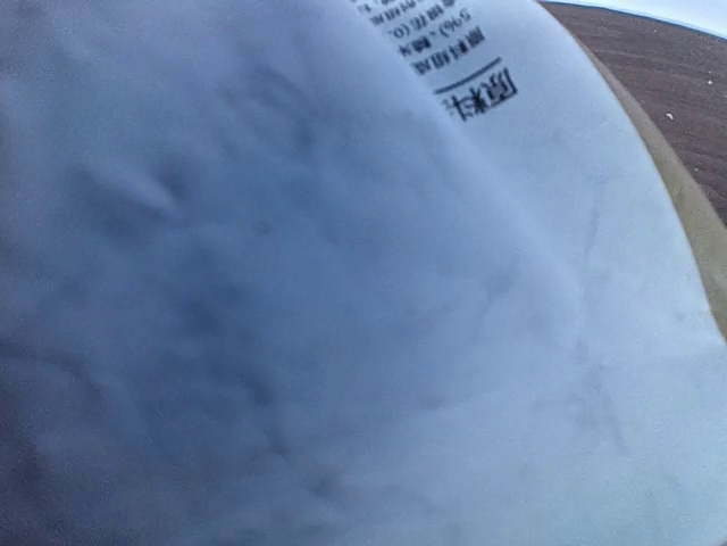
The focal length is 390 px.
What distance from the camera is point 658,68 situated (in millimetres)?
249
